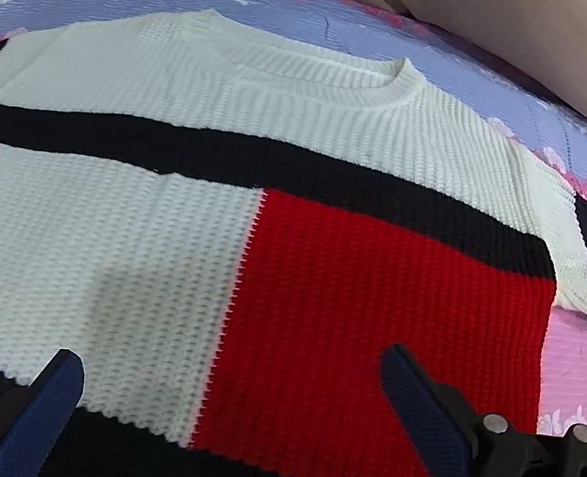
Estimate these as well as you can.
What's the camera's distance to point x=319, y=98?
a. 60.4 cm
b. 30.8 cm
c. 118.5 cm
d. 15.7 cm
b. 30.8 cm
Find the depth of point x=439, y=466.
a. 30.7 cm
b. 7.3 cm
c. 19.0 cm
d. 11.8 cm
b. 7.3 cm
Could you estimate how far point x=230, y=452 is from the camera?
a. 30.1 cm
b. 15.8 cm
b. 15.8 cm
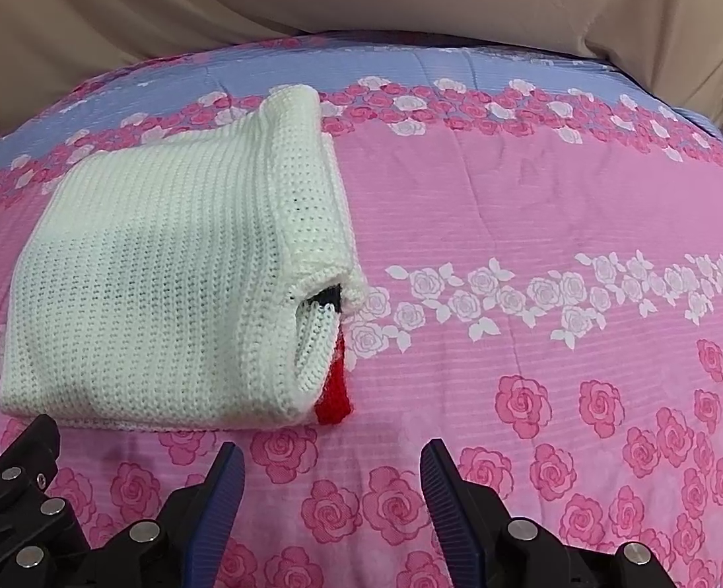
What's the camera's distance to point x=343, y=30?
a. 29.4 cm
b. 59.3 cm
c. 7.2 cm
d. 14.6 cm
b. 59.3 cm
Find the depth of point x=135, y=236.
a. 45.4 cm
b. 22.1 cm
b. 22.1 cm
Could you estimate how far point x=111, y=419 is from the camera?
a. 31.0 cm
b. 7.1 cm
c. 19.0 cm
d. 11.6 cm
c. 19.0 cm
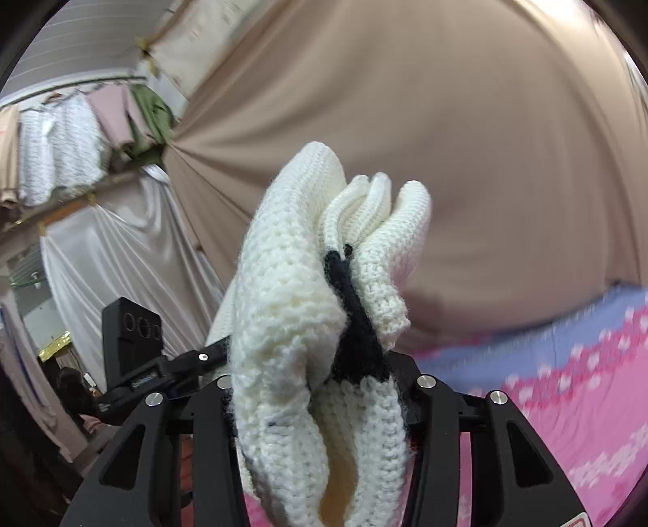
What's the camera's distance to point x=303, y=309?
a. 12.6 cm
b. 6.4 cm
b. 6.4 cm
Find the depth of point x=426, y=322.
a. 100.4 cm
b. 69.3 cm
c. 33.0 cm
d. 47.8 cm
b. 69.3 cm
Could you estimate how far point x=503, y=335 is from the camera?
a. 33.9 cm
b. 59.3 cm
b. 59.3 cm
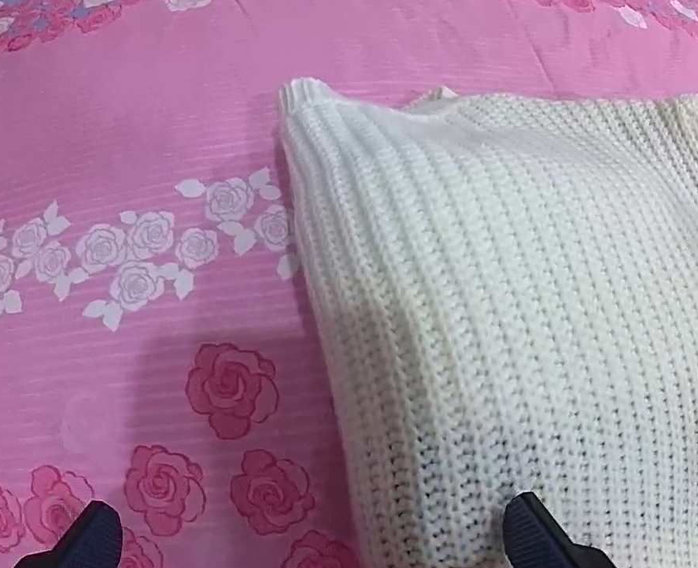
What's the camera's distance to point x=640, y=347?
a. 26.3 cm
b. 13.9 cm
b. 13.9 cm
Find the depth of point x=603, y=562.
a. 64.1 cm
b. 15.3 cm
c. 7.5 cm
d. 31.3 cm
c. 7.5 cm
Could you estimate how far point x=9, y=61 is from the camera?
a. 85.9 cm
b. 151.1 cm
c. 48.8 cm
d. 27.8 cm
d. 27.8 cm
